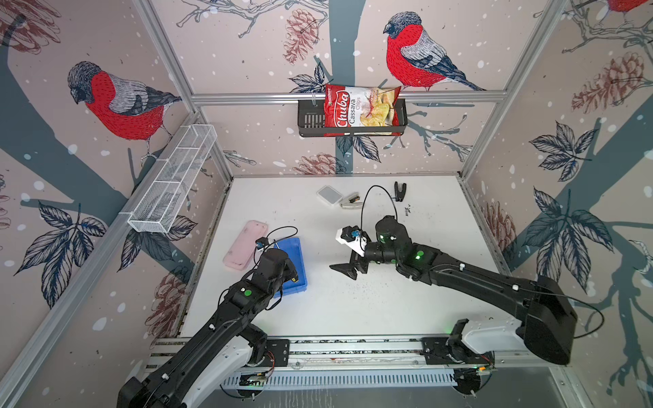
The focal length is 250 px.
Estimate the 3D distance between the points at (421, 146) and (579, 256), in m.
0.676
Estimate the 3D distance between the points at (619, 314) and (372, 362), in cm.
62.5
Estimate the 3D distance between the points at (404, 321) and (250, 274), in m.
0.530
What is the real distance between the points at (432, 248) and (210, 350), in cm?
51.3
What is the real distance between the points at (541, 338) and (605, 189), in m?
0.452
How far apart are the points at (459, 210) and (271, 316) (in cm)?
88.3
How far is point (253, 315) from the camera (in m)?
0.555
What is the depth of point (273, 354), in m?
0.739
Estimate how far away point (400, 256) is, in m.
0.596
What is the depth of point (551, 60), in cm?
83.3
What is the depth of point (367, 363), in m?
0.738
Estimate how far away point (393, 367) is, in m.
0.728
